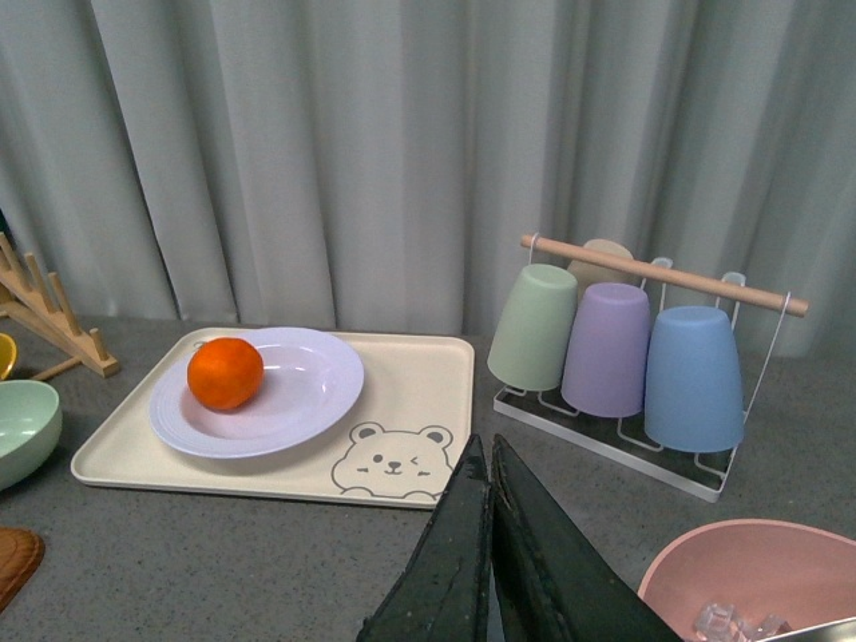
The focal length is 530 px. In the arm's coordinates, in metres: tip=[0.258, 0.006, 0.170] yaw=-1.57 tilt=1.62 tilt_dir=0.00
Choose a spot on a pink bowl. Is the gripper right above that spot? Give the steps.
Pink bowl: at (792, 571)
Going straight down, the gripper lands: below the picture
Offset right in the picture ~ 0.214 m
Offset up in the picture ~ 0.146 m
Picture right, in the arm's axes = (cos(yaw), sin(yaw)) = (cos(-1.57), sin(-1.57)) = (0.001, -1.000)
Picture up, in the arm's axes = (-sin(yaw), cos(yaw)) = (1.000, 0.001)
Move = offset right * picture right + offset up * picture up = 0.214 * (0.001, -1.000) + 0.146 * (1.000, 0.001) = (0.146, -0.214) m
Target = tip + move = (0.258, 0.006) + (0.146, -0.214) = (0.404, -0.208) m
Distance to move = sqrt(0.146**2 + (-0.214)**2) = 0.259 m
Lined up (within 0.02 m)? 0.259 >= 0.02, so no
